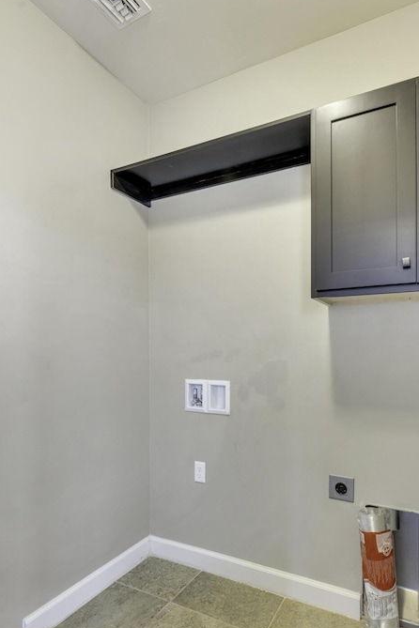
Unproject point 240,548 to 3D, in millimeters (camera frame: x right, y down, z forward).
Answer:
(167, 1271, 1934)

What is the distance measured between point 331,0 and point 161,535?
9.33 ft

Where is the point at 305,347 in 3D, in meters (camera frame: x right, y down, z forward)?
(0.48, 0.18, 1.84)

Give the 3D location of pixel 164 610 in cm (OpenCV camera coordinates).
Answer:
(-21, 142, 171)

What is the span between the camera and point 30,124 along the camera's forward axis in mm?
1825

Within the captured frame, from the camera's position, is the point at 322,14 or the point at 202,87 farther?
the point at 202,87

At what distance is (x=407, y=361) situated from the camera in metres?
1.59

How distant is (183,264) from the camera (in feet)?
7.49

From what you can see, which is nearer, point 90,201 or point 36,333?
point 36,333

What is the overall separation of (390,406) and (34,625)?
182 centimetres

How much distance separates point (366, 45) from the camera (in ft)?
5.94

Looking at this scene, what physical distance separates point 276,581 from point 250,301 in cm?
144

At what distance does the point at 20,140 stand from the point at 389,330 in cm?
181

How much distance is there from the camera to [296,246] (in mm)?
1908

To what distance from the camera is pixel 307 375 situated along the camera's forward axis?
1823 mm

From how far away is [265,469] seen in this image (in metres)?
1.90

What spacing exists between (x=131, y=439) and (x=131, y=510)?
0.41 meters

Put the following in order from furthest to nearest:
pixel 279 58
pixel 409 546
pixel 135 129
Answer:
pixel 135 129, pixel 279 58, pixel 409 546

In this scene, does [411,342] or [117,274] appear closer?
[411,342]

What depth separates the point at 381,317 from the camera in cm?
166

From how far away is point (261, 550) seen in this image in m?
1.87

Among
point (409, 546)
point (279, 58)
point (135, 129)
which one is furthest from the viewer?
point (135, 129)

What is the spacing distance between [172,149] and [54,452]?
5.86ft
